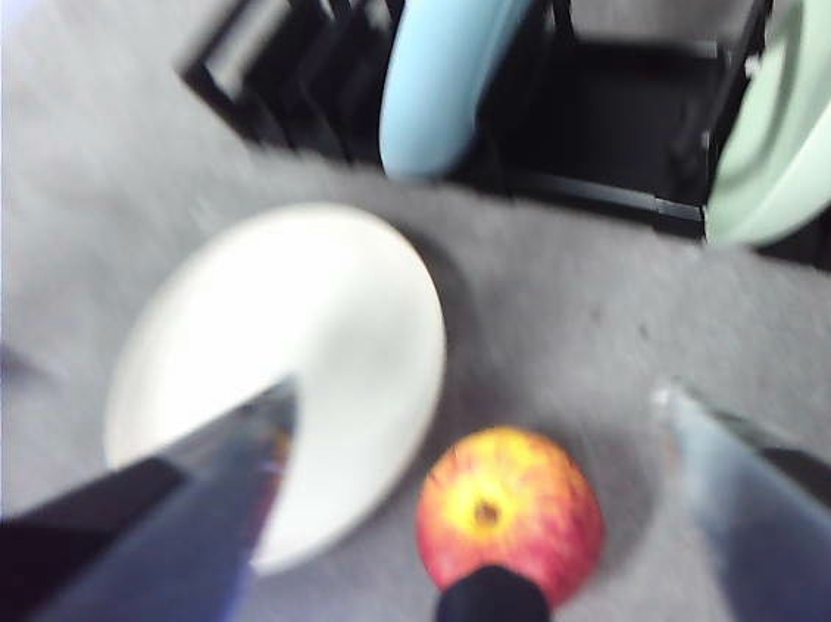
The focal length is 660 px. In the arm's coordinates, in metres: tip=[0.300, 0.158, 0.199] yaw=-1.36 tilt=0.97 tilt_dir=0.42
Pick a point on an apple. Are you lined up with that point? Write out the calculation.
Apple: at (511, 508)
Spot straight below the gripper: (578, 525)
Error right in the picture ≈ -0.023 m
Error up in the picture ≈ 0.006 m
Picture right, in the arm's axes = (cos(yaw), sin(yaw)) = (cos(-1.36), sin(-1.36)) = (0.209, -0.978)
Picture up, in the arm's axes = (-sin(yaw), cos(yaw)) = (0.978, 0.209)
Move = error right × picture right + error up × picture up = -0.023 × (0.209, -0.978) + 0.006 × (0.978, 0.209) = (0.001, 0.024) m
Target = tip + move = (0.300, 0.158) + (0.001, 0.024) = (0.301, 0.182) m
Length of the move = √(0.001² + 0.024²) = 0.024 m
Lined up (within 0.02 m)? 0.024 ≥ 0.02, so no
